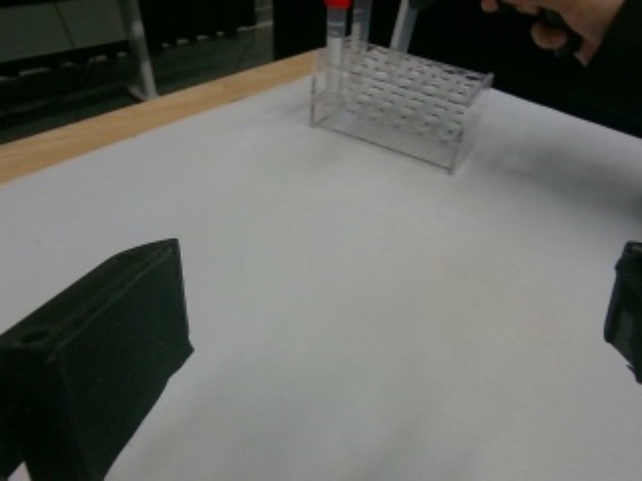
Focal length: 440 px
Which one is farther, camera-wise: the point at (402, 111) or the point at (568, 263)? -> point at (402, 111)
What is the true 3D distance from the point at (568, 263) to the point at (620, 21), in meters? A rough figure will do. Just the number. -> 0.18
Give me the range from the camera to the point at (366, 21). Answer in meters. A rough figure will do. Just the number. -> 0.42
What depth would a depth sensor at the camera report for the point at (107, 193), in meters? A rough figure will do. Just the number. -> 0.35
